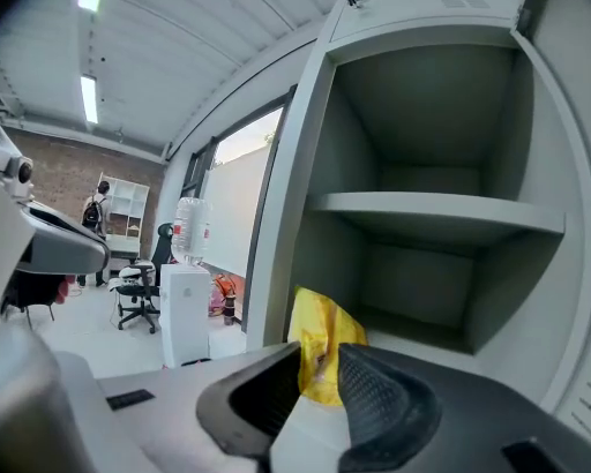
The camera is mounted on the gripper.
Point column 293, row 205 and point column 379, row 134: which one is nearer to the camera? Point column 293, row 205.
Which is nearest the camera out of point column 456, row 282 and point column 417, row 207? Point column 417, row 207.
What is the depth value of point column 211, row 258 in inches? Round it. 76 inches.
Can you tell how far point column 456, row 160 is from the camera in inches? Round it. 13 inches.
